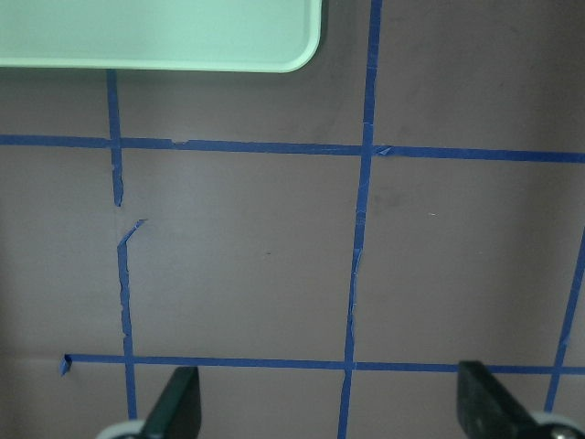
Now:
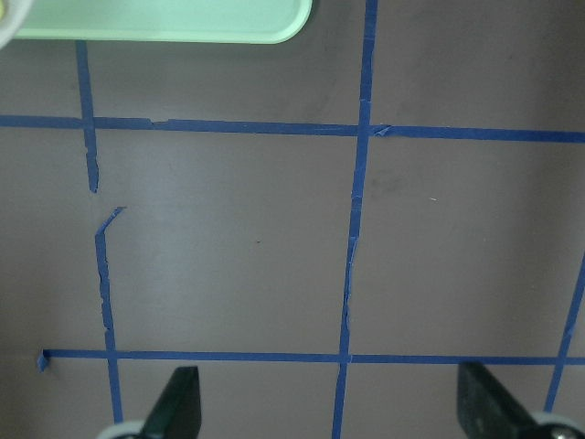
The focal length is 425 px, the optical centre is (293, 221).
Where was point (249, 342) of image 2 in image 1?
[259, 349]
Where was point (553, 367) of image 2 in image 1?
[550, 376]
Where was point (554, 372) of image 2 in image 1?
[551, 381]
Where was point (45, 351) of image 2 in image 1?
[66, 356]
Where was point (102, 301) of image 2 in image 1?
[122, 308]
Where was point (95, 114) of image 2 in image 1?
[122, 135]
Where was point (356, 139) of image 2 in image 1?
[359, 158]
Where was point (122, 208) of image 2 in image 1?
[144, 221]
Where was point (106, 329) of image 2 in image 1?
[125, 335]
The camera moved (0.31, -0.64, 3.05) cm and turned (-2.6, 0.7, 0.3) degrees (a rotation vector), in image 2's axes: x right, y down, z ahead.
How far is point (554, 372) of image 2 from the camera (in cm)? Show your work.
Match in image 1: (551, 381)
Lens distortion: small
Without the rotation = (551, 381) rotated by (2.6, -0.7, -0.3) degrees = (541, 357)
Parallax in y = 357 − 372 = -15 px
Pixels from centre = 357 − 221 = 136 px
Depth = (focal length × move down − pixels from centre × move ahead) / parallax = (425 × (-0.64) − 136 × 3.05) / (-15) = (-272 − 414.8) / (-15) = -686.8 / (-15) = 45.8 cm
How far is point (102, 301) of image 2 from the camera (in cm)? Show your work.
Match in image 1: (122, 308)
Lens distortion: small
Without the rotation = (122, 308) rotated by (2.6, -0.7, -0.3) degrees = (118, 289)
Parallax in x = 118 − 102 = 16 px
Pixels from centre = 118 − 293 = -175 px
Depth = (focal length × move right − pixels from centre × move ahead) / parallax = (425 × 0.31 − (-175) × 3.05) / 16 = (131.75 − (-533.75)) / 16 = 665.5 / 16 = 41.6 cm
